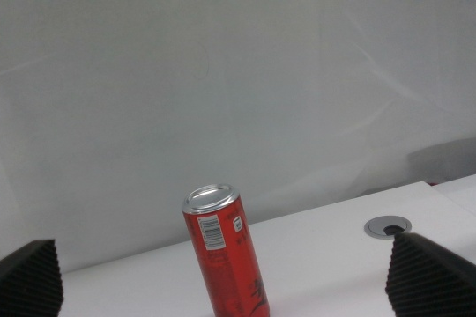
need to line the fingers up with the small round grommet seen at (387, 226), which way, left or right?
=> I'd say right.
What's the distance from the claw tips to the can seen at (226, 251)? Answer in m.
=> My estimate: 0.231 metres.
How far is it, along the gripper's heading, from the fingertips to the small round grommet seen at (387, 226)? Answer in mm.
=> Still 341 millimetres.
